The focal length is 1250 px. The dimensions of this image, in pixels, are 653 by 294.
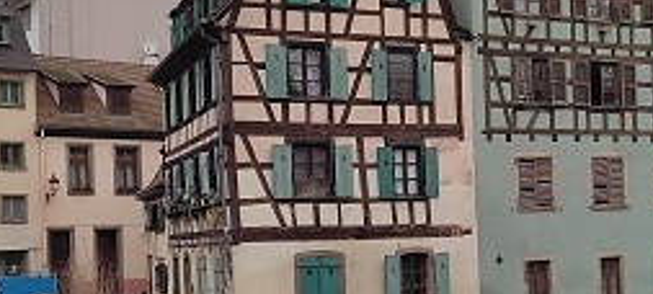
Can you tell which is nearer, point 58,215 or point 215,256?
point 215,256

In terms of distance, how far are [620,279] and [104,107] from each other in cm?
1873

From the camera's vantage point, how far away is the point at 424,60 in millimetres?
27136

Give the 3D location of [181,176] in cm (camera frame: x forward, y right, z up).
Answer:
(3066, -346, -73)

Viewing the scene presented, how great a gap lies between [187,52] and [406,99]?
517 centimetres

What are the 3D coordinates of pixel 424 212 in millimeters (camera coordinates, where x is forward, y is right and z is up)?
(26858, 2119, -1420)

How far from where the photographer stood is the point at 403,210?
26.7 meters

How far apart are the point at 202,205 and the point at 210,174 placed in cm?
92

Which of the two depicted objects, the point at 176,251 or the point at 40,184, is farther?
the point at 40,184

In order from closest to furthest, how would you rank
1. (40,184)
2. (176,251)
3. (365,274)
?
(365,274)
(176,251)
(40,184)

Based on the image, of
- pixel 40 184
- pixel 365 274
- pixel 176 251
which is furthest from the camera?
pixel 40 184

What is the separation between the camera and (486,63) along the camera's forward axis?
2807 cm

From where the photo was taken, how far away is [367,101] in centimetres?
2650

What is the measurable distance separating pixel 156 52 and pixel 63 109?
9407mm

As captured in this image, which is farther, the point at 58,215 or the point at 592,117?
the point at 58,215

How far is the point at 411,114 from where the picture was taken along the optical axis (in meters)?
27.0

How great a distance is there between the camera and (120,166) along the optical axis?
4068 cm

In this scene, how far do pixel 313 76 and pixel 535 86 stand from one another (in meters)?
5.72

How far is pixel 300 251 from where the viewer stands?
84.0 feet

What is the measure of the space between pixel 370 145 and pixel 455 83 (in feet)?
8.39

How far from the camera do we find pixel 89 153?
4003cm

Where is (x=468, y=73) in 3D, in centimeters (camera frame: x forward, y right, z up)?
(2785, 318, 165)

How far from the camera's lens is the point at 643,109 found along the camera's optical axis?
2987 centimetres
